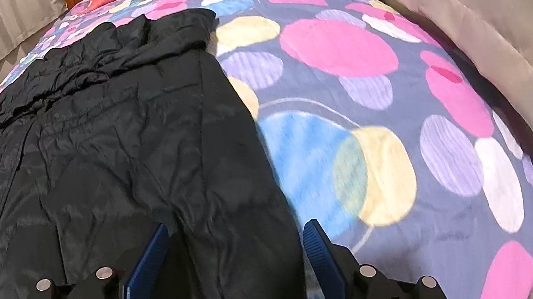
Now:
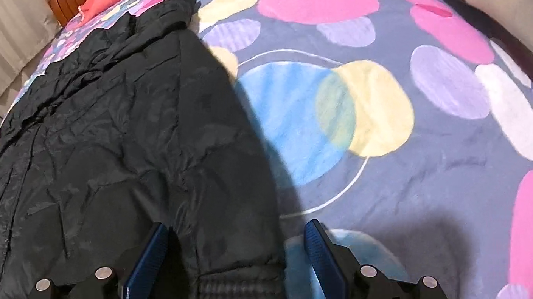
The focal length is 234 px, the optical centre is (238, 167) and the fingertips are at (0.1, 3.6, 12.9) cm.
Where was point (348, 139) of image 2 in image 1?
[358, 206]
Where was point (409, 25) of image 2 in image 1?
[423, 91]
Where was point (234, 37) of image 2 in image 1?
[255, 71]
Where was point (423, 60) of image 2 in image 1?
[431, 131]
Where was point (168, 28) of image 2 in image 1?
[188, 45]
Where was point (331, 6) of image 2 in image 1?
[353, 57]
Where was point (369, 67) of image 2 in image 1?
[384, 135]
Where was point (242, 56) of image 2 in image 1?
[263, 96]
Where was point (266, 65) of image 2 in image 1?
[287, 114]
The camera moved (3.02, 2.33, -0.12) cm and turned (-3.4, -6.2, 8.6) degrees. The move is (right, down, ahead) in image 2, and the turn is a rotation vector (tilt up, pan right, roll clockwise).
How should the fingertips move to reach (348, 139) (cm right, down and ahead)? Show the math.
In image 1: (358, 206)
Lens distortion: too large to triangulate
Depth by eye: about 13.8 cm
Right of the camera: about 7.1 cm
Down from the camera: about -1.8 cm
Offset = (right, down, depth) - fingertips = (7.1, -1.8, 13.8) - (0.1, 3.6, 12.9) = (7.0, -5.4, 0.9) cm
Would the fingertips close on that exact spot? no
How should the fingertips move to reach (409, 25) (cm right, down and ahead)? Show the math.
In image 1: (423, 91)
Lens distortion: noticeable, but triangulation still works here
With the camera's turn undone = (423, 91) rotated by (3.4, 6.2, -8.6) degrees = (457, 34)
Parallax in x = 457 - 409 = 48 px
Pixels from centre = 457 - 238 = 219 px
Depth = (focal length * move right - pixels from centre * move ahead) / parallax = (234 * 3.02 - 219 * (-0.12)) / 48 = (706.68 - (-26.28)) / 48 = 732.96 / 48 = 15.3 cm
Right of the camera: about 17.3 cm
Down from the camera: about -14.3 cm
Offset = (right, down, depth) - fingertips = (17.3, -14.3, 15.3) - (0.1, 3.6, 12.9) = (17.2, -17.9, 2.4) cm
Would the fingertips close on that exact spot? no
